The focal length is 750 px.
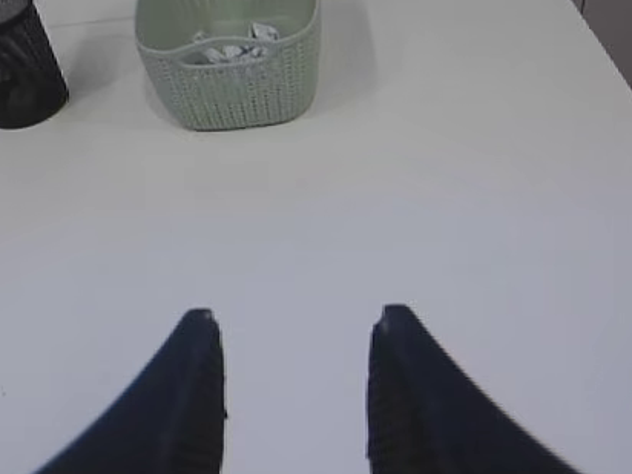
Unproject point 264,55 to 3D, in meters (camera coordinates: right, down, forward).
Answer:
(-0.039, -0.139, 0.567)

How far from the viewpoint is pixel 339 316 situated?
0.496m

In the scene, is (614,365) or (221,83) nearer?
(614,365)

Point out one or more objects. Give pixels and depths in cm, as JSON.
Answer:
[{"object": "basket", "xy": [230, 23], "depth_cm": 75.1}]

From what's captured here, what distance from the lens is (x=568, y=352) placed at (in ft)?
1.521

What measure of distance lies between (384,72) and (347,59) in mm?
42

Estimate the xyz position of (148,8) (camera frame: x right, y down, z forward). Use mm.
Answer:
(-147, -200, 642)

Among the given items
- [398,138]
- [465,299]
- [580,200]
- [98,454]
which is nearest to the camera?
[98,454]

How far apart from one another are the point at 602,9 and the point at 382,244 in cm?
112.6

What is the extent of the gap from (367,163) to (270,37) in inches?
5.92

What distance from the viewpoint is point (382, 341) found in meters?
0.107

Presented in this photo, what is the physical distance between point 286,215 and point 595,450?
25.7cm

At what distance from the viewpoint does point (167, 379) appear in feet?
0.310

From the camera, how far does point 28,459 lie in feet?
1.477

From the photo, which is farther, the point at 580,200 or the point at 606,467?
the point at 580,200

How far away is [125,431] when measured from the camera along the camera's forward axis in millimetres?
84

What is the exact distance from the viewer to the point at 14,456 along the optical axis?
0.453 meters

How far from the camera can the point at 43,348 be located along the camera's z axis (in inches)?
19.76
